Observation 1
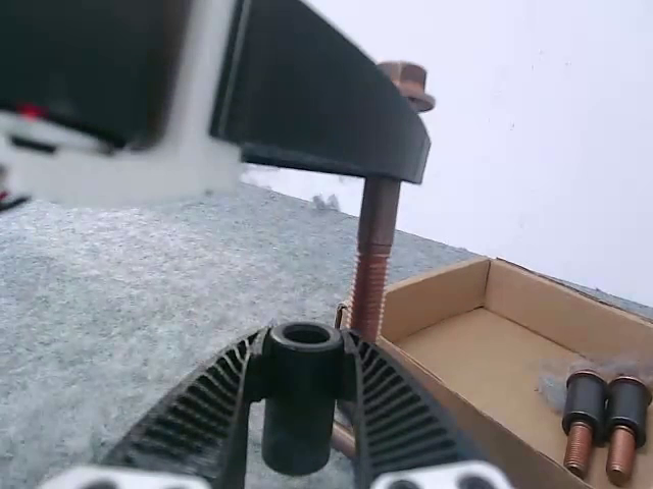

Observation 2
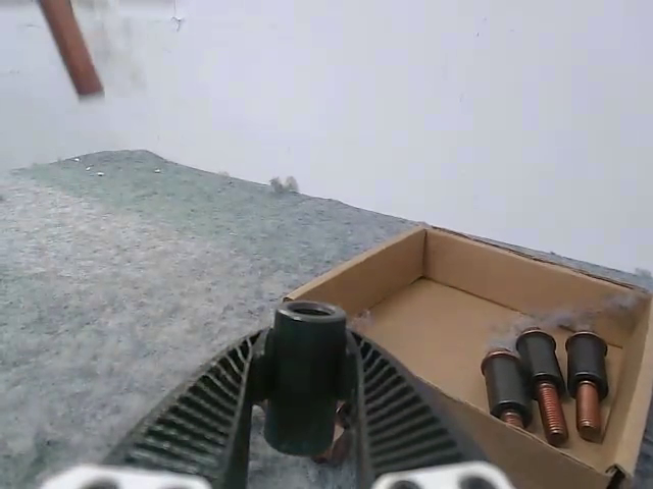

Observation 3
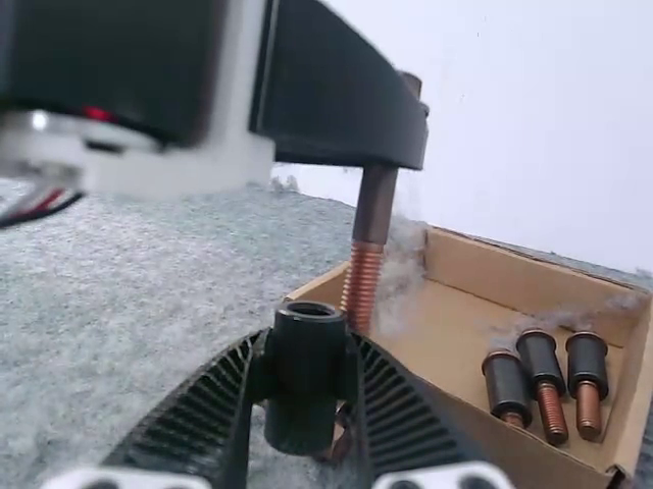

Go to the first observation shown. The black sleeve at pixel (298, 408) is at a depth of 11 cm.
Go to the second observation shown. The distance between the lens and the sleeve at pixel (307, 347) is 11 cm.
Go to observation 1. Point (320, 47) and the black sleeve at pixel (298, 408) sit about 8 cm from each other.
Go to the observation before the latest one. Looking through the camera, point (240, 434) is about 9 cm away.
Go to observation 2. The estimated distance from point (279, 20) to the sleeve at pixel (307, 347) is 46 cm.
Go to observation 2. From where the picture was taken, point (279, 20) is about 49 cm away.
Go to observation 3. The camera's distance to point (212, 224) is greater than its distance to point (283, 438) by 31 cm.
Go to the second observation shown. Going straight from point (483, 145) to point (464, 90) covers 5 cm.
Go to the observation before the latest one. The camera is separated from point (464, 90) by 41 cm.
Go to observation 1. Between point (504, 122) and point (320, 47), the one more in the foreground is point (320, 47).
